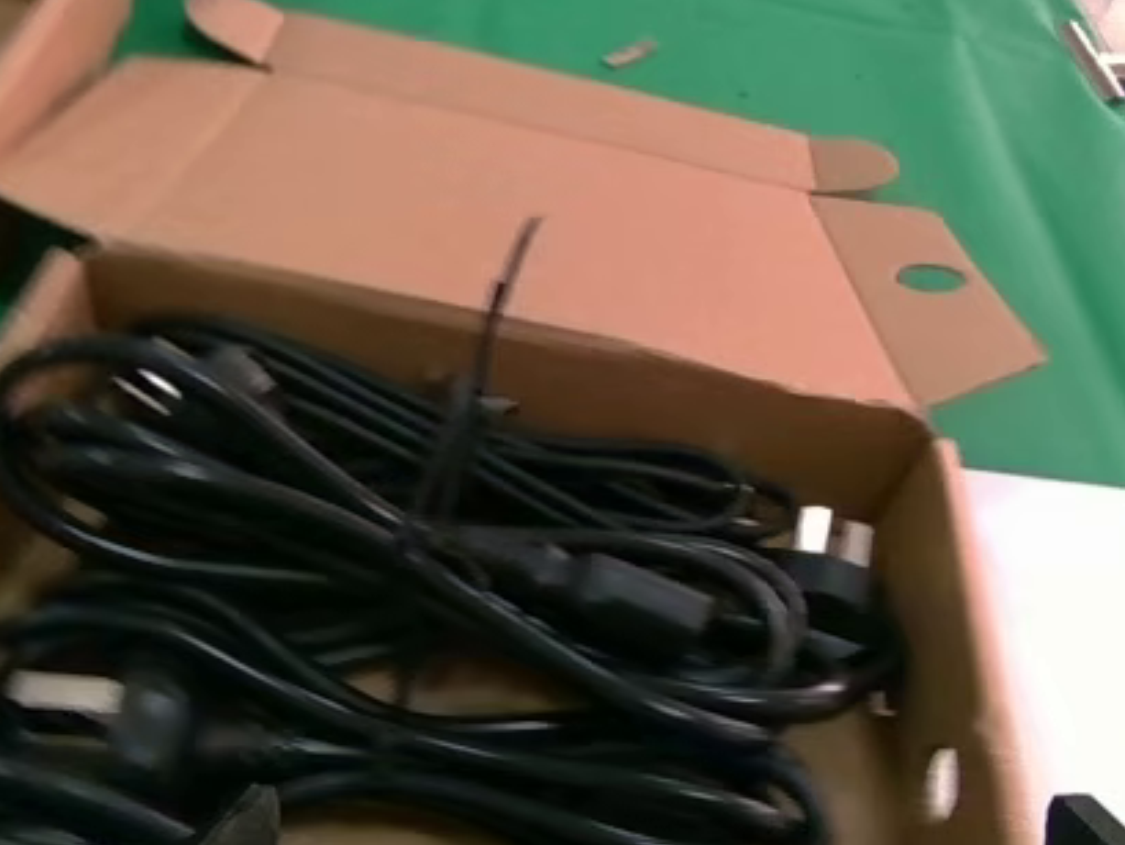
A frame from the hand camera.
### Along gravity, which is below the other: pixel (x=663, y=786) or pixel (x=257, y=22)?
Pixel (x=257, y=22)

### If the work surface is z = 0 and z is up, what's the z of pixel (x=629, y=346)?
Approx. 0.053 m

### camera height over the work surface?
Approx. 0.268 m

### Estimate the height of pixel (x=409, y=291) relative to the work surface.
Approx. 0.051 m

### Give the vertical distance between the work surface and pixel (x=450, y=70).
Approx. 0.000 m

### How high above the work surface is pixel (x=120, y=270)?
Approx. 0.047 m

